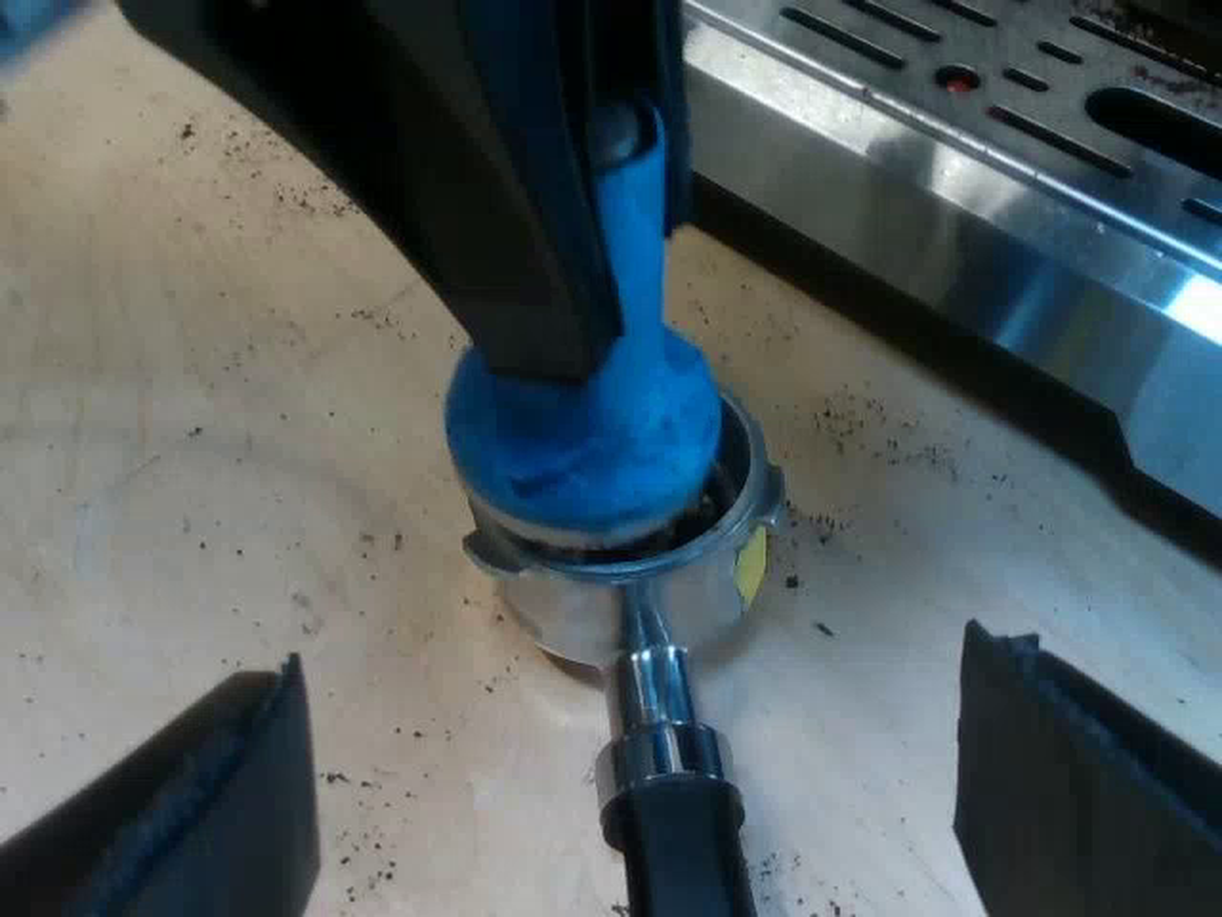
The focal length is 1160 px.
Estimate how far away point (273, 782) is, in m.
0.095
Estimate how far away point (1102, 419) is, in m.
0.266
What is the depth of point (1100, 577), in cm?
26.0
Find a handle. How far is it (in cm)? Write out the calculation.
Location: (673, 826)
Opposite edges: (625, 855), (739, 842)
Size in pixels = √((739 − 625)² + (855 − 842)²) = 115 px
Real size ≈ 2.0 cm
Distance from the camera = focal length × real size / size in pixels = 1160 × 2.0 / 115 = 20.2 cm
